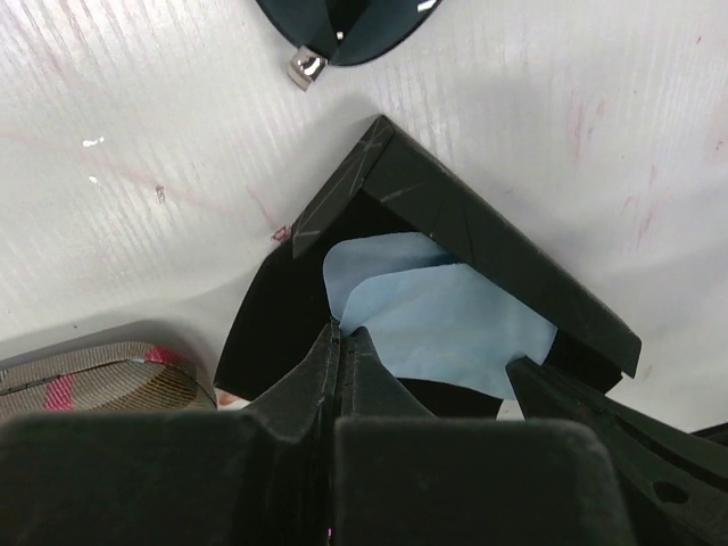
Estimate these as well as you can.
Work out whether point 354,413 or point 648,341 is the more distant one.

Point 648,341 is deeper.

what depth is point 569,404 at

About 17.6 centimetres from the camera.

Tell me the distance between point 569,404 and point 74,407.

18.6 centimetres

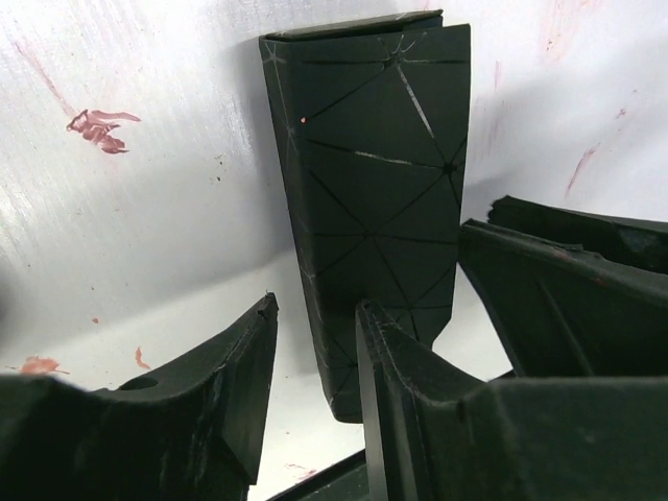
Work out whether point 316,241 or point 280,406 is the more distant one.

Point 280,406 is deeper.

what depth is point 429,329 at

About 16.7 centimetres from the camera.

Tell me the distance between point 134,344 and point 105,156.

7.6 centimetres

